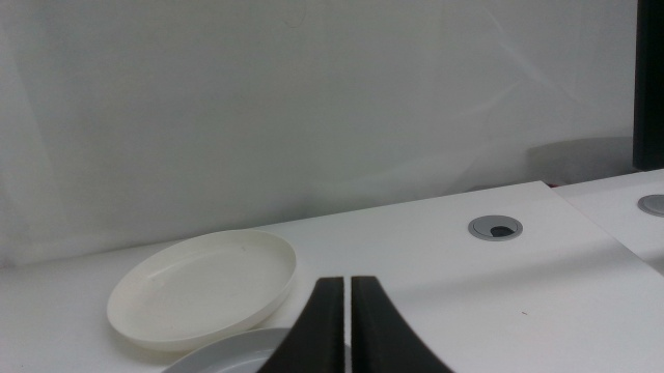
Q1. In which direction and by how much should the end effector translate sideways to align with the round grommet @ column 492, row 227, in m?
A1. Approximately 0.170 m to the right.

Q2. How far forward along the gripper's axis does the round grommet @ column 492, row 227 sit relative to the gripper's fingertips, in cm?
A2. I'd say 37.4 cm.

